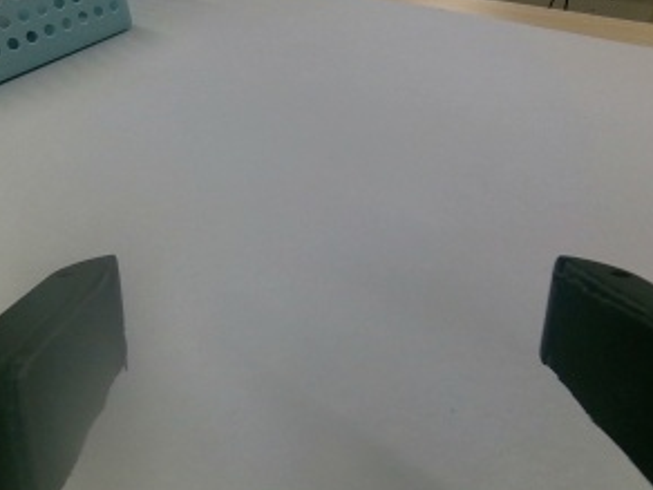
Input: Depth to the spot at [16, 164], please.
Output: ~26.3 centimetres
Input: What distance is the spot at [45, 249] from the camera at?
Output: ~21.3 centimetres
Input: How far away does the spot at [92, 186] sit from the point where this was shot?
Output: ~24.7 centimetres
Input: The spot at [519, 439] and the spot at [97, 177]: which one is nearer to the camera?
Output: The spot at [519, 439]
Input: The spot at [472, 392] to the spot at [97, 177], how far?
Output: ~21.0 centimetres
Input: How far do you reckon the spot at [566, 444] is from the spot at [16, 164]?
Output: ~29.3 centimetres
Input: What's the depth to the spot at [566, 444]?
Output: ~15.1 centimetres
